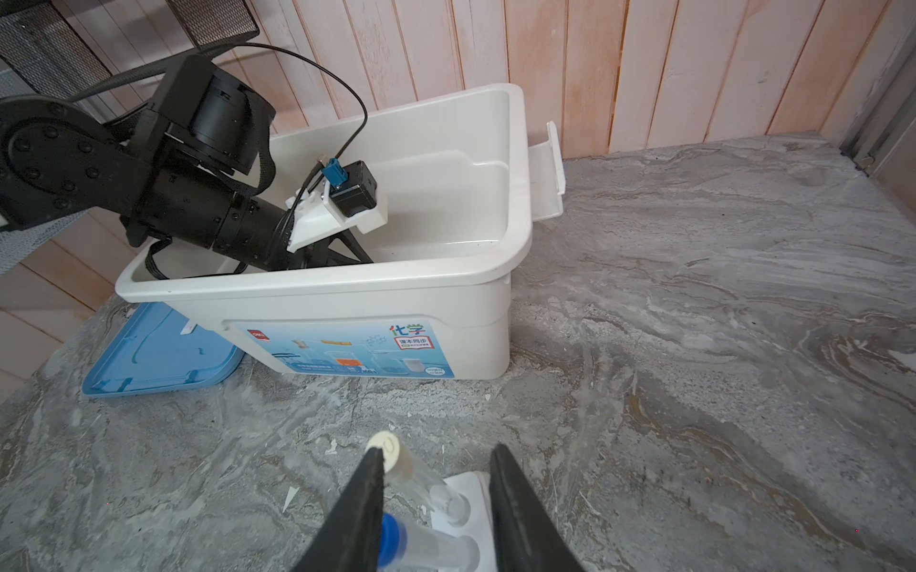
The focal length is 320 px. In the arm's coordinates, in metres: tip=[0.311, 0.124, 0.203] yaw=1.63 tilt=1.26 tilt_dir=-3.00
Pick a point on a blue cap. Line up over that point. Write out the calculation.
Blue cap: at (394, 534)
Going straight down, the gripper lands at: (504, 552)
Offset right in the picture ≈ 0.000 m
Offset up in the picture ≈ -0.020 m (measured in the arm's xy plane; from this camera angle, the point appears above the landing spot)
Picture right, in the arm's axes = (cos(yaw), sin(yaw)) = (cos(1.63), sin(1.63)) = (-0.059, 0.998)
Picture up, in the arm's axes = (-sin(yaw), cos(yaw)) = (-0.998, -0.059)
Move = offset right × picture right + offset up × picture up = 0.000 × (-0.059, 0.998) + (-0.020) × (-0.998, -0.059) = (0.020, 0.001) m
New position = tip + move = (0.311, 0.124) + (0.020, 0.001) = (0.331, 0.125) m
Length of the move = √(0.020² + 0.001²) = 0.02002 m
Already lined up (within 0.02 m)? 0.02002 ≥ 0.02, so no
